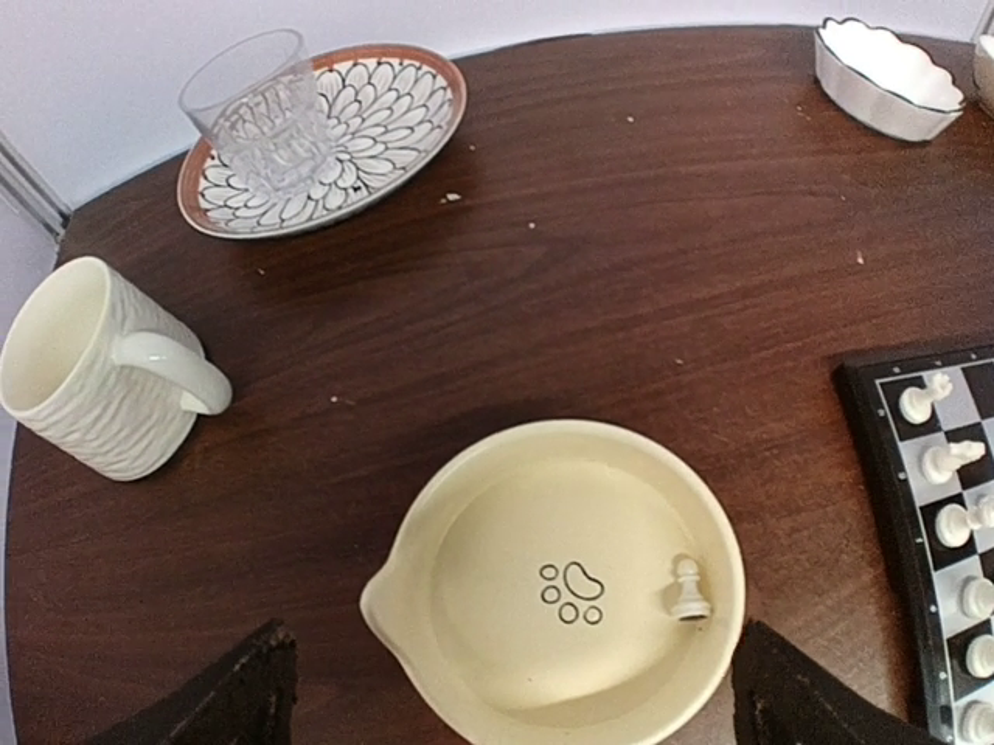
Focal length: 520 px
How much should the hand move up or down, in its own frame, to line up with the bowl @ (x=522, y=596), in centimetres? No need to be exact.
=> Down by 7 cm
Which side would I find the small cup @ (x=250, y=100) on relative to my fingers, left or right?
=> Left
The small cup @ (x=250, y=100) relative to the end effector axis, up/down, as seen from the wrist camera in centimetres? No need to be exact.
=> Up by 14 cm
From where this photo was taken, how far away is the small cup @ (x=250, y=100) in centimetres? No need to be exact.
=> About 24 cm
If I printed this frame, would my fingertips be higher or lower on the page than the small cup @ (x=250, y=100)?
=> Lower
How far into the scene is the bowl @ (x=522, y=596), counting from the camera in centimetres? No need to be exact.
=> About 20 cm
